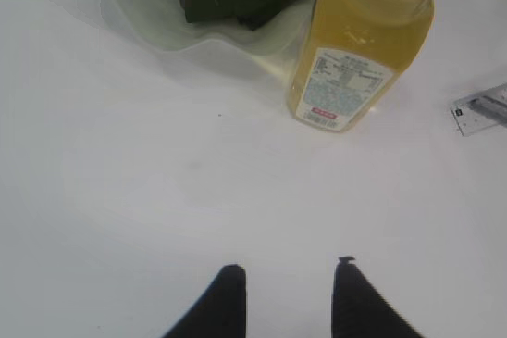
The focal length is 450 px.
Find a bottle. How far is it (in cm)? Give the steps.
Position in the image: (372, 16)
Endpoints: (310, 25), (412, 59)
Size in pixels = sqrt((412 - 310)^2 + (59 - 25)^2) = 108 px
Physical size ≈ 5.5 cm
Distance from the camera = focal length * physical size / size in pixels = 450 * 5.5 / 108 = 22.9 cm
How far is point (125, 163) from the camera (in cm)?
33.2
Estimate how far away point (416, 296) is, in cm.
34.0
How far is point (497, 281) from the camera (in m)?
0.350
